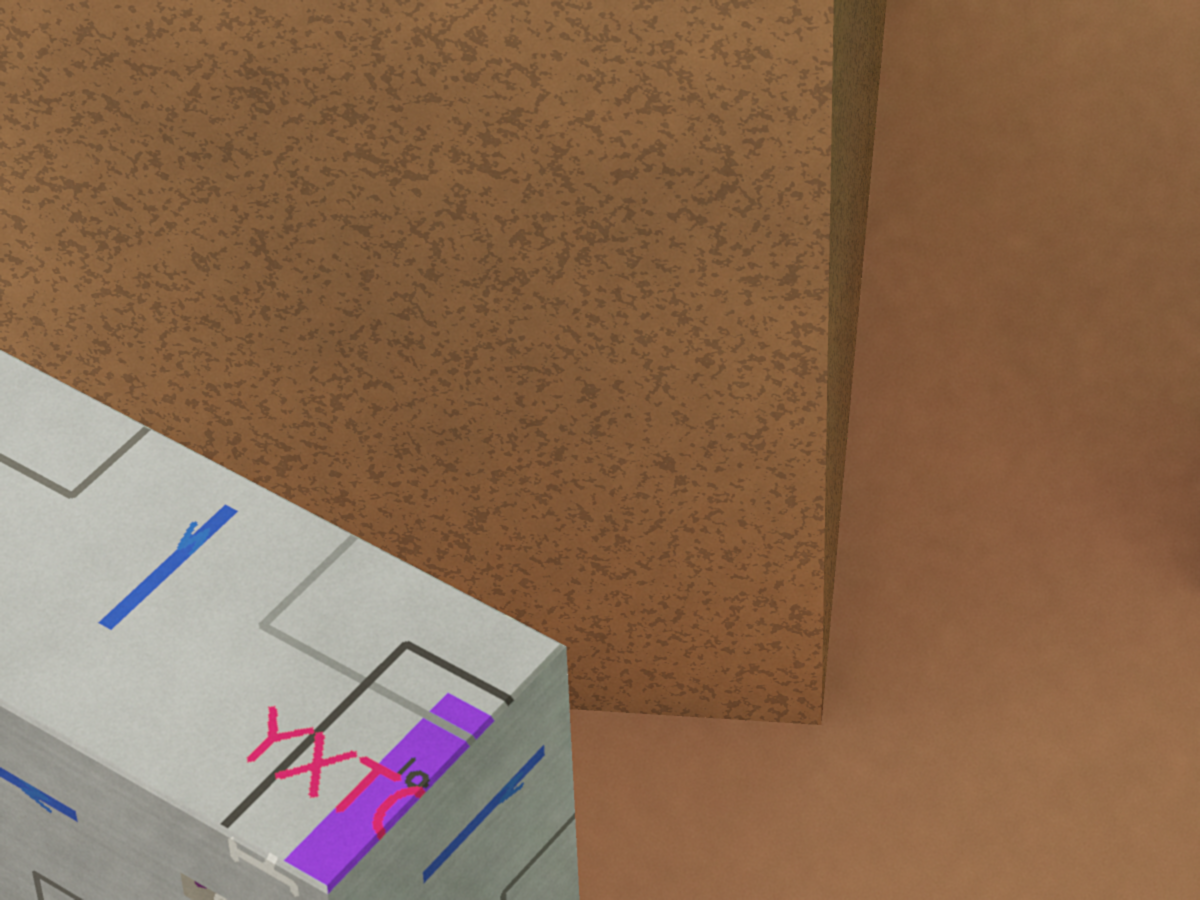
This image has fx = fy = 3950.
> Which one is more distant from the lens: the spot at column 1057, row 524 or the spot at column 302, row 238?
Farther: the spot at column 1057, row 524
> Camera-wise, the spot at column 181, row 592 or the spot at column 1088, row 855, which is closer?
The spot at column 181, row 592 is closer to the camera.
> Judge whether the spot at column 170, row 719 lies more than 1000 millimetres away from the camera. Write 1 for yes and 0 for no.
0
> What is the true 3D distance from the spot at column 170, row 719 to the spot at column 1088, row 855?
Looks like 297 millimetres.
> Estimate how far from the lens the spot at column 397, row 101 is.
781 millimetres, roughly.
